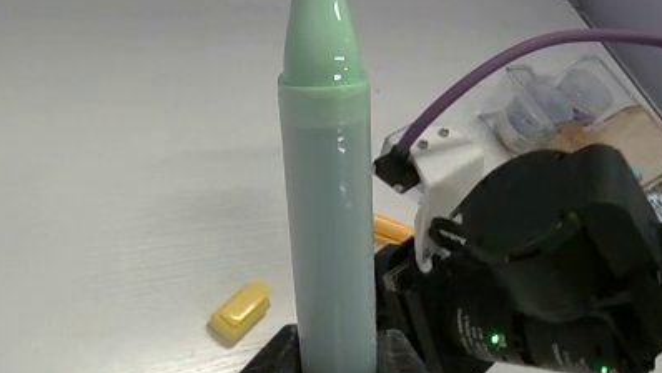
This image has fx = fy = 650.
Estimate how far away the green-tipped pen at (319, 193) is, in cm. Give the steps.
True size: about 1.3 cm
Opposite edges: (286, 195), (370, 192)
Size in pixels = sqrt((370 - 286)^2 + (195 - 192)^2) = 84 px
Distance from the camera = focal length * true size / size in pixels = 650 * 1.3 / 84 = 10.1 cm
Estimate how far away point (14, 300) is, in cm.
39.3
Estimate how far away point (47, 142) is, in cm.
46.1
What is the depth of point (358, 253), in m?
0.107
